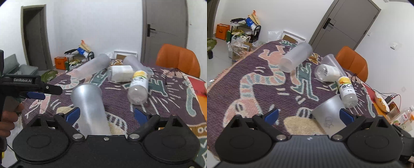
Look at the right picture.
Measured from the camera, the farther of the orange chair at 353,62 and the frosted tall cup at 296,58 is the orange chair.
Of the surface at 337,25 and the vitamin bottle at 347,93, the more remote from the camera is the surface at 337,25.
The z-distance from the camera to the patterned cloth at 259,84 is 22.9 cm.
